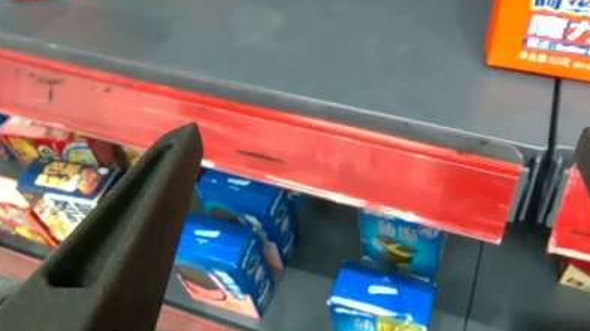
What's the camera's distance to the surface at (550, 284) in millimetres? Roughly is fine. 598 millimeters
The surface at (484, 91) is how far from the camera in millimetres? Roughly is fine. 232 millimeters
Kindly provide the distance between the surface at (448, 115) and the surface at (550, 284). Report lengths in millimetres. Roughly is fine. 488 millimeters
